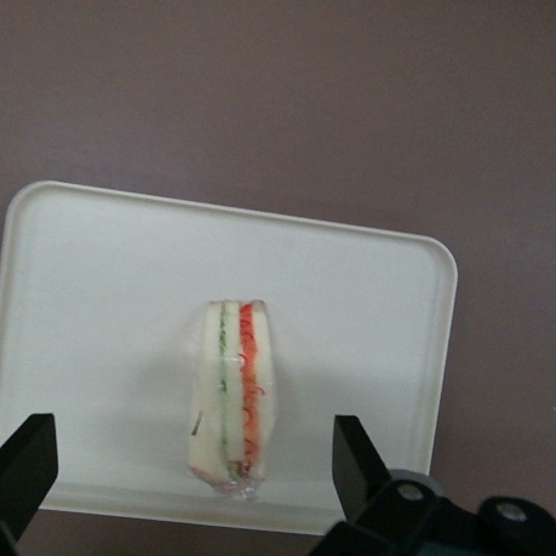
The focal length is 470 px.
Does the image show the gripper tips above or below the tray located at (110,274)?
below
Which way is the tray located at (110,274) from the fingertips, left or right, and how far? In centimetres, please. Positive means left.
8.9
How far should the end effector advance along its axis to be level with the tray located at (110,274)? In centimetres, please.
23.4
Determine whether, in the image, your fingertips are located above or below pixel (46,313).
below
